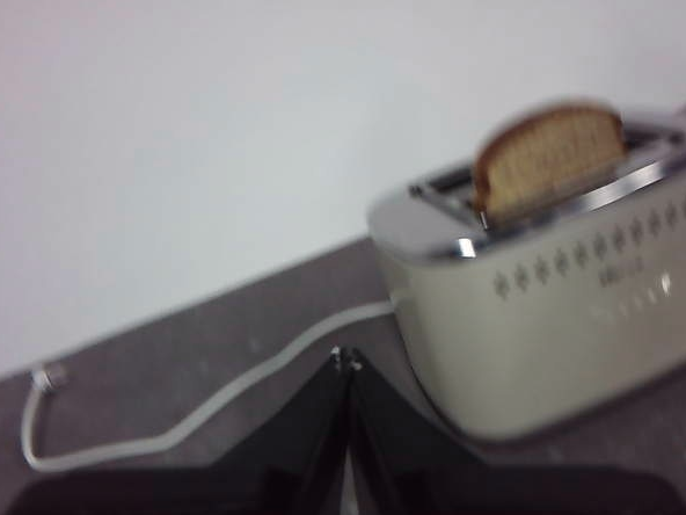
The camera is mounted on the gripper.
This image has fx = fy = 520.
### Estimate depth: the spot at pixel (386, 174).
Estimated at 822 millimetres.

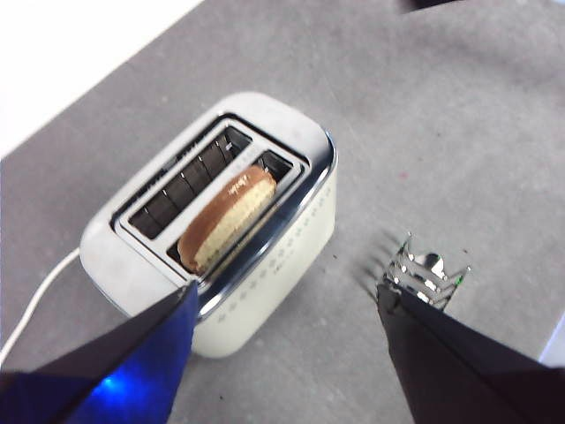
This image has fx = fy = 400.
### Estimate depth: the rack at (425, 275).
Estimated at 503 millimetres.

